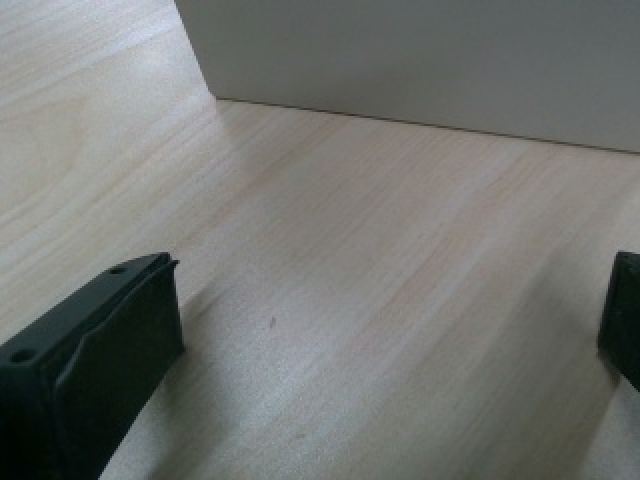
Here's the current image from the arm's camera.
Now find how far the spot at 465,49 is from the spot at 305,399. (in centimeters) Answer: That's roughly 8.8 centimeters.
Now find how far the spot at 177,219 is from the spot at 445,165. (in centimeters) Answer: That's roughly 7.4 centimeters.
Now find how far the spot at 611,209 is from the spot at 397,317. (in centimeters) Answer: That's roughly 6.6 centimeters.
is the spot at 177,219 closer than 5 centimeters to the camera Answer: No.
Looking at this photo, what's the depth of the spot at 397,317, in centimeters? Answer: That's 10.1 centimeters.
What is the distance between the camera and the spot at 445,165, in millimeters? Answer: That's 119 millimeters.
